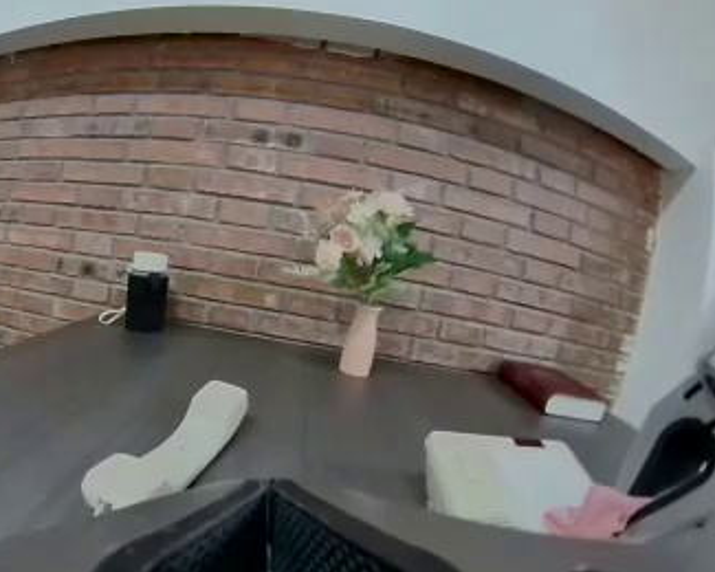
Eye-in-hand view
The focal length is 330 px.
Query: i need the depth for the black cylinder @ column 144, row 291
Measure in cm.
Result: 52.9 centimetres.
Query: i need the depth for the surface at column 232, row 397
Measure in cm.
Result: 30.7 centimetres.
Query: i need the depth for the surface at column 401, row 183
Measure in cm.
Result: 73.8 centimetres.
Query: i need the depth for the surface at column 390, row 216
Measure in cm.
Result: 51.9 centimetres.
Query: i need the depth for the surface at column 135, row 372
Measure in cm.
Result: 37.7 centimetres.
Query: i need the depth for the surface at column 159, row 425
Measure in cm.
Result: 28.3 centimetres.
